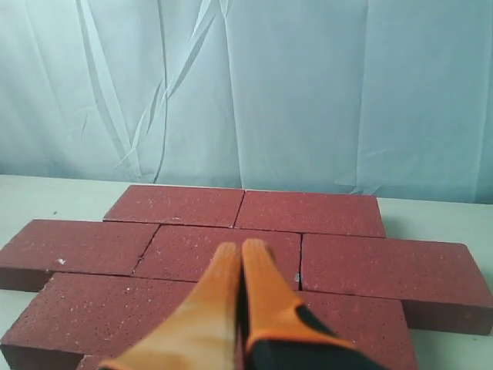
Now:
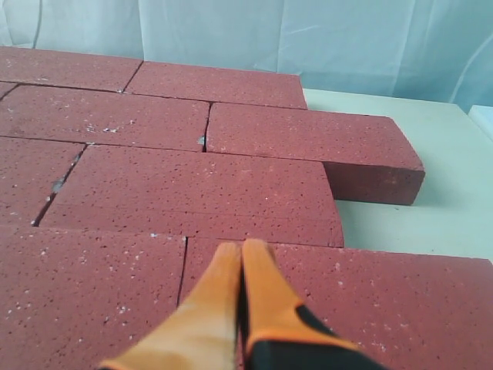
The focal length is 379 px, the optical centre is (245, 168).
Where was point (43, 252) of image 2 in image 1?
out of view
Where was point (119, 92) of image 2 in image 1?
[230, 227]
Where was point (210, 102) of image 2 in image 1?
[301, 234]
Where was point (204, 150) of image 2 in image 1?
[300, 288]
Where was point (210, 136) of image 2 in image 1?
[304, 273]
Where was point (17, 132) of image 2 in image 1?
[166, 274]
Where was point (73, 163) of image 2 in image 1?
hidden
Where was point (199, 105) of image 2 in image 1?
[292, 237]
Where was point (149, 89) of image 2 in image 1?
[253, 223]
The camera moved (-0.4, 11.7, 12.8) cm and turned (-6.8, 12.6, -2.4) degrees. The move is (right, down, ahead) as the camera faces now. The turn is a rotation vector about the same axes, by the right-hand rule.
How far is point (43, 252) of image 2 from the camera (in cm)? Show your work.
In image 1: out of view, so can't triangulate
Depth by eye ≈ 26.3 cm
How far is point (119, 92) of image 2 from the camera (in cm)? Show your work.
In image 1: (230, 227)
Lens distortion: small
Corrected for the turn = (230, 227) rotated by (6.8, -12.6, 2.4) degrees = (143, 180)
Disparity in y = 180 − 92 = 88 px
Pixels from centre = 180 − 168 = 12 px
Depth = (focal length × move down − pixels from centre × move ahead) ÷ disparity = (379 × 11.7 − 12 × 12.8) ÷ 88 = (4434.3 − 153.6) ÷ 88 = 4280.7 ÷ 88 = 48.6 cm
